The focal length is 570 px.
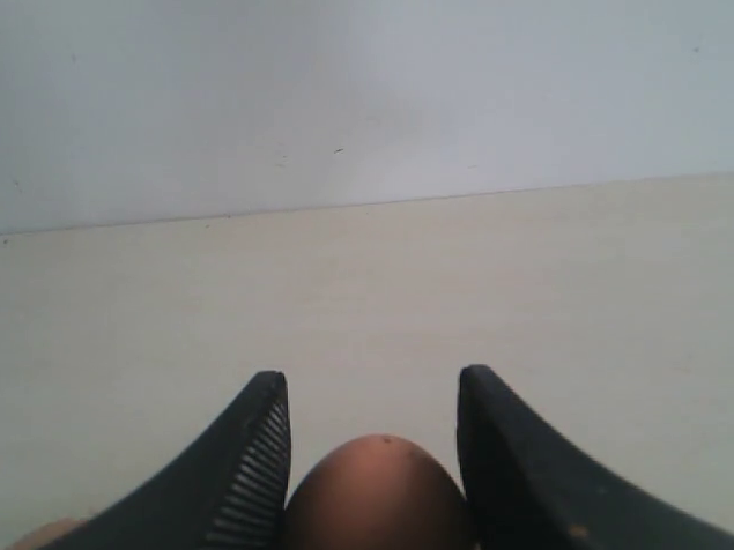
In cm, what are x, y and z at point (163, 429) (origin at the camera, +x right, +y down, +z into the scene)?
(-9.3, 7.0, 26.4)

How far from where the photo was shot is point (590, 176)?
1.201ft

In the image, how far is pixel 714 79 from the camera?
31.9cm

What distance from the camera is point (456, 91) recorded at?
0.34m

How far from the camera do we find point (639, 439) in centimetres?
22.1

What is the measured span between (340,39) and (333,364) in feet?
0.61

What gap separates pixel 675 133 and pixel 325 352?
0.25m

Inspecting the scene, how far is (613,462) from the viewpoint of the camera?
215 millimetres

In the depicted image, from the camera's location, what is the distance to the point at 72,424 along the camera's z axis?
10.88 inches

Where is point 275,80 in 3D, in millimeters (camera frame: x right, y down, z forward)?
(-56, -120, 348)

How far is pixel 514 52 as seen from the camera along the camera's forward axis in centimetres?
32.2

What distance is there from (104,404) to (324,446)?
118 millimetres

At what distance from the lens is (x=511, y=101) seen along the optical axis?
0.34 m

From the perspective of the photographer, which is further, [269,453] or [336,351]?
[336,351]

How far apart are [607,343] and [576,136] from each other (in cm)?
14.7

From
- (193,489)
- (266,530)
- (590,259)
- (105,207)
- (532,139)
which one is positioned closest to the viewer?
(193,489)

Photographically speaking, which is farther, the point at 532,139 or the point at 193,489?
the point at 532,139

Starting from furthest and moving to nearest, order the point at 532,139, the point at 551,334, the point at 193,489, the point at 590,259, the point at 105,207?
the point at 105,207
the point at 532,139
the point at 590,259
the point at 551,334
the point at 193,489

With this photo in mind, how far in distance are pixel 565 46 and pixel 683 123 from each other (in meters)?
0.09

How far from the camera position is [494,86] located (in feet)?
1.10

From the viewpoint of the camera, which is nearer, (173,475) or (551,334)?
(173,475)

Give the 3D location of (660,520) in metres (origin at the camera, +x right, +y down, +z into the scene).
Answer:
(0.033, 0.028, 0.066)

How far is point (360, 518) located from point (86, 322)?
29.5 centimetres
